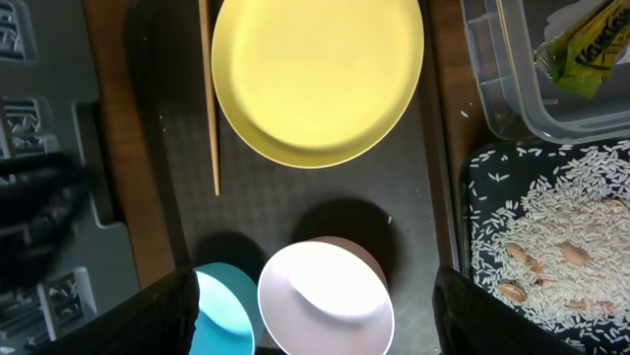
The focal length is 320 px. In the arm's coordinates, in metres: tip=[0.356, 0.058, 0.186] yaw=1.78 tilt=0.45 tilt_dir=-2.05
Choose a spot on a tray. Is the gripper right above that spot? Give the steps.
Tray: at (315, 202)
Spot straight below the gripper: (391, 185)
Error right in the image: about -0.070 m
Error up in the image: about -0.021 m
Image right, in the arm's axes = (cos(yaw), sin(yaw)) = (cos(1.78), sin(1.78)) = (-0.208, 0.978)
Image up, in the arm's axes = (-sin(yaw), cos(yaw)) = (-0.978, -0.208)
Move = error right * image right + error up * image up = -0.070 * (-0.208, 0.978) + (-0.021) * (-0.978, -0.208) = (0.035, -0.064) m
Target = tip + move = (0.356, 0.058) + (0.035, -0.064) = (0.391, -0.006) m
Length of the move = sqrt(0.035^2 + (-0.064)^2) = 0.073 m
Lined up (within 0.02 m)? 0.073 >= 0.02, so no
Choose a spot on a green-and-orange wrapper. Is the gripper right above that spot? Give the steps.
Green-and-orange wrapper: at (581, 44)
Spot straight below the gripper: (391, 185)
Error right in the image: about 0.106 m
Error up in the image: about 0.094 m
Image right, in the arm's axes = (cos(yaw), sin(yaw)) = (cos(1.78), sin(1.78)) = (-0.208, 0.978)
Image up, in the arm's axes = (-sin(yaw), cos(yaw)) = (-0.978, -0.208)
Move = error right * image right + error up * image up = 0.106 * (-0.208, 0.978) + 0.094 * (-0.978, -0.208) = (-0.114, 0.084) m
Target = tip + move = (0.356, 0.058) + (-0.114, 0.084) = (0.242, 0.142) m
Length of the move = sqrt((-0.114)^2 + 0.084^2) = 0.142 m
Lined up (within 0.02 m)? 0.142 >= 0.02, so no
